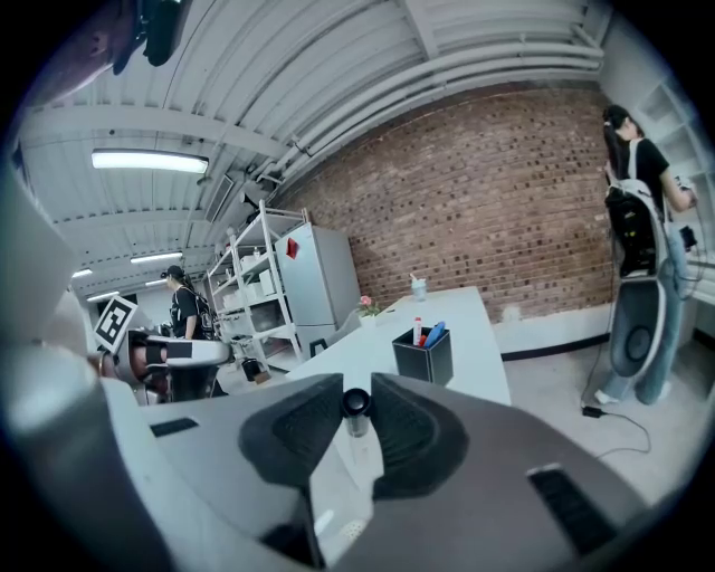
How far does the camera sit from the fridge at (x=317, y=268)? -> It's roughly 1.297 metres from the lens.
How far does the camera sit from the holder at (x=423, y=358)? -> It's roughly 0.272 metres from the lens.
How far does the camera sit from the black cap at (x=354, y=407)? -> It's roughly 0.100 metres from the lens.
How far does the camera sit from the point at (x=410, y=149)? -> It's roughly 1.285 metres from the lens.
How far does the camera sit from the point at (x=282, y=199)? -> It's roughly 2.264 metres from the lens.
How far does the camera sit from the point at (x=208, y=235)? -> It's roughly 3.093 metres from the lens.
